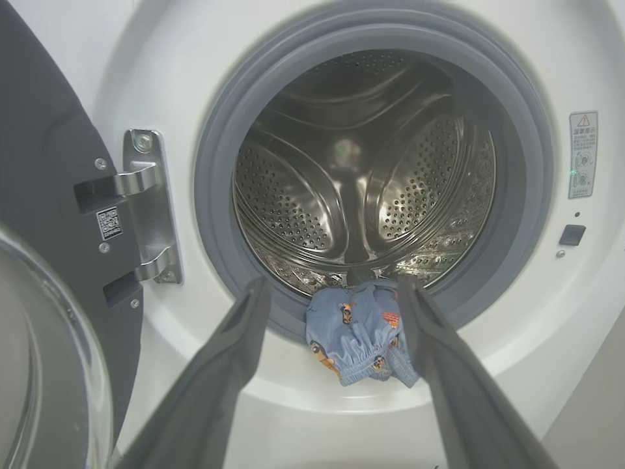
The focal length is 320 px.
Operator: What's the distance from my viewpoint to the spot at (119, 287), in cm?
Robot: 25 cm
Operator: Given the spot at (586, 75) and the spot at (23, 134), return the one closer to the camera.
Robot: the spot at (23, 134)
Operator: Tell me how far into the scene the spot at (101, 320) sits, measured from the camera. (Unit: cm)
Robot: 23 cm
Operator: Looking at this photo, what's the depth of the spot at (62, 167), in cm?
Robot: 18 cm
